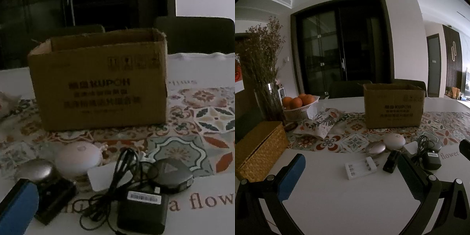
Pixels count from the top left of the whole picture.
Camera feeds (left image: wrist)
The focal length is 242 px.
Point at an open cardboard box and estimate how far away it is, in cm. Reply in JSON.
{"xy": [100, 85], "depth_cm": 38.5}
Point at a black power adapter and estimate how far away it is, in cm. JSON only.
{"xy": [142, 211], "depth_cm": 24.0}
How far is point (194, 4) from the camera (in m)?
1.473
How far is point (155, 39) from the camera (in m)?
0.474
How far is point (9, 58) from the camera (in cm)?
175.5
